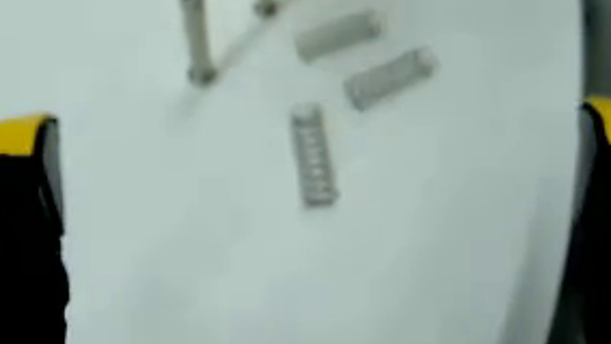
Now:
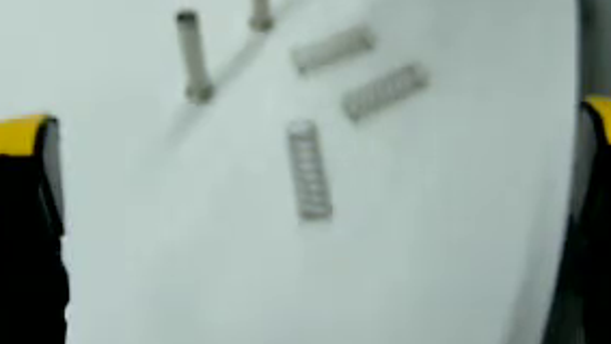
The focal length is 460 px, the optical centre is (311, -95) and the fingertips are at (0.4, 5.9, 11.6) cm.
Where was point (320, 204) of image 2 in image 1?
[325, 190]
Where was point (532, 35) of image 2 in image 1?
[537, 27]
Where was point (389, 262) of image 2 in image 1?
[394, 251]
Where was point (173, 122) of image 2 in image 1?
[176, 105]
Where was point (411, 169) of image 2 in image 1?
[415, 157]
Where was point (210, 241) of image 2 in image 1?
[212, 227]
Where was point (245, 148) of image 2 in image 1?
[247, 133]
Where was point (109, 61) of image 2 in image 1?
[111, 44]
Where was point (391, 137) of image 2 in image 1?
[396, 124]
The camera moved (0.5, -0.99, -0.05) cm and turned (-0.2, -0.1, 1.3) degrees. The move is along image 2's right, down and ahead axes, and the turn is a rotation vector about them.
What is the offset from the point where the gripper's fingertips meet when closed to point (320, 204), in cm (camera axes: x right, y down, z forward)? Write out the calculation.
Match in image 1: (325, 190)
Lens distortion: too large to triangulate
Depth ~ 17.9 cm
Right of the camera ~ 0.4 cm
Down from the camera ~ 13.7 cm
From the fingertips = (right, down, depth) - fingertips = (0.4, 13.7, 17.9) - (0.4, 5.9, 11.6) = (0.0, 7.8, 6.3) cm
Between the fingers? no
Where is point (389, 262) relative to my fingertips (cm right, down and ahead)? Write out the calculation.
Match in image 1: (394, 251)
Lens distortion: too large to triangulate
Depth ~ 15.1 cm
Right of the camera ~ 3.3 cm
Down from the camera ~ 15.3 cm
From the fingertips = (right, down, depth) - fingertips = (3.3, 15.3, 15.1) - (0.4, 5.9, 11.6) = (2.9, 9.4, 3.5) cm
Between the fingers? no
